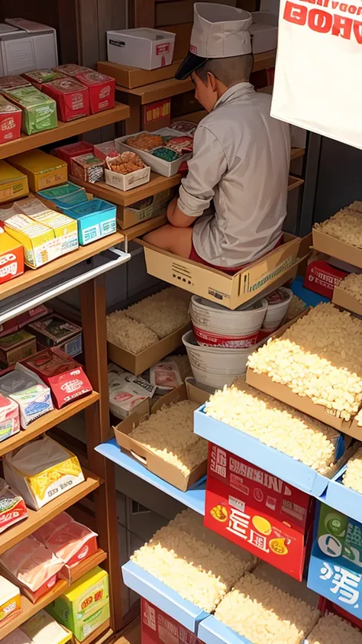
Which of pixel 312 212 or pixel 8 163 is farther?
pixel 312 212

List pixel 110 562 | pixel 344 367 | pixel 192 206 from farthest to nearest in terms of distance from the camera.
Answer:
1. pixel 110 562
2. pixel 192 206
3. pixel 344 367

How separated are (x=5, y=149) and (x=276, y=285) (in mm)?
1166

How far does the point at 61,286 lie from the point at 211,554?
115 cm

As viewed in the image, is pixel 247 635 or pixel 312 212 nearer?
pixel 247 635

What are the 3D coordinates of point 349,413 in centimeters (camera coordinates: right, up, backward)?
(46, -25, -196)

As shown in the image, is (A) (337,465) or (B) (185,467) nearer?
(A) (337,465)

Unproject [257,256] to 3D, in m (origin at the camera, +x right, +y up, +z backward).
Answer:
(0.27, 0.23, -2.58)

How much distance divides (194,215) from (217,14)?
0.67m

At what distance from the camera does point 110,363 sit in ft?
9.75

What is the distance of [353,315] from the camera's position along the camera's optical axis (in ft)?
8.41

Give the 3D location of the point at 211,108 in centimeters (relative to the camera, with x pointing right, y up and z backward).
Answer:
(10, 73, -249)

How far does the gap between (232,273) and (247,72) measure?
68cm

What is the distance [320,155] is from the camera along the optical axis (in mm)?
3256

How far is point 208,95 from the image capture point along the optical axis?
247 cm

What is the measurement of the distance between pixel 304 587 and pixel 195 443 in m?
0.63

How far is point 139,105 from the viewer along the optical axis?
2.56 meters

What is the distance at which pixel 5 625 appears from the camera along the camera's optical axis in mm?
2500

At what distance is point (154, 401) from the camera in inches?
111

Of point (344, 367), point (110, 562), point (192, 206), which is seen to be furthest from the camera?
point (110, 562)

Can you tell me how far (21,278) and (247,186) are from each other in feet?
2.73

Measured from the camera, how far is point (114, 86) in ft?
7.66

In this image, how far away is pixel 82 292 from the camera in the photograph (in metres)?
2.44
